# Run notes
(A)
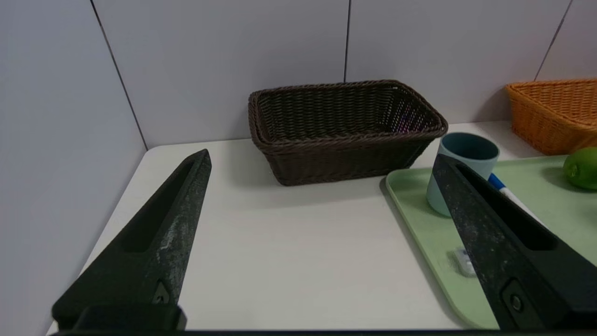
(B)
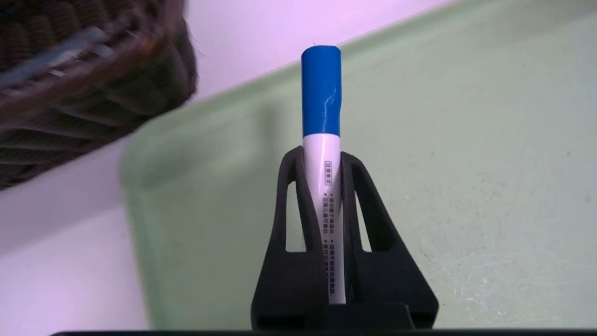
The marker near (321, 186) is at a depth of 112 millimeters.
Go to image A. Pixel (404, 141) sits 433 millimeters from the camera.
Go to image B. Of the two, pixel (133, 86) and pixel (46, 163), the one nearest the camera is pixel (133, 86).
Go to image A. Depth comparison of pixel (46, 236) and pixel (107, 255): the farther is pixel (46, 236).
